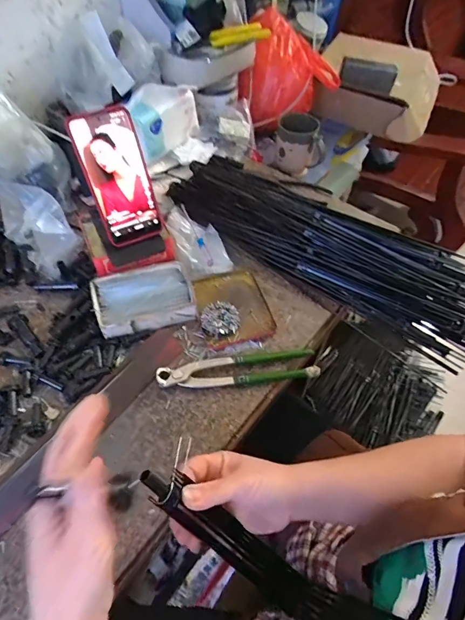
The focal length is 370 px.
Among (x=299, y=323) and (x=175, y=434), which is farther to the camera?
(x=299, y=323)

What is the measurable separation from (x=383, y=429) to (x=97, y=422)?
1.024 m

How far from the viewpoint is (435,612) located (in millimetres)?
211

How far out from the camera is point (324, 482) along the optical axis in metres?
0.345

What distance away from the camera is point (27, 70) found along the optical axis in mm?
659

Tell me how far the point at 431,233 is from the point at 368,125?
59.6 centimetres

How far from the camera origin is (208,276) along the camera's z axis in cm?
56.9

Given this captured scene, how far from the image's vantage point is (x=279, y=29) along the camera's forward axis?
2.670ft

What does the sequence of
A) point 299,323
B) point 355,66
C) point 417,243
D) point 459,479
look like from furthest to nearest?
point 355,66, point 417,243, point 299,323, point 459,479

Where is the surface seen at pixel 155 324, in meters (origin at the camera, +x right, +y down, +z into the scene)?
(-0.104, 0.020, 0.501)

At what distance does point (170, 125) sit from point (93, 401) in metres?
0.577

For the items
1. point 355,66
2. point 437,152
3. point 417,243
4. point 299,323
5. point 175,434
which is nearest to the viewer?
point 175,434

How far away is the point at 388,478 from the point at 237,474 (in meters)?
0.145

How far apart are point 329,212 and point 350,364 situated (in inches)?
26.51

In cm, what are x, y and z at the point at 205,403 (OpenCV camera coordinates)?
(-3.3, 11.3, 45.5)

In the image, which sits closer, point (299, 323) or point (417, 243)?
point (299, 323)

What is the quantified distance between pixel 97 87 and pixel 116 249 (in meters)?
0.339

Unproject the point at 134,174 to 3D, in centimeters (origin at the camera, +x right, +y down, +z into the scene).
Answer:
(-12.9, -17.9, 49.3)

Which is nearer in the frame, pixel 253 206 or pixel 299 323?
pixel 299 323

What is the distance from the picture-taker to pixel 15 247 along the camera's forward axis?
1.864 ft

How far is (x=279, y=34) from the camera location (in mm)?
809

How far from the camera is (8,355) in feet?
1.546

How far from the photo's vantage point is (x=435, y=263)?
0.564m
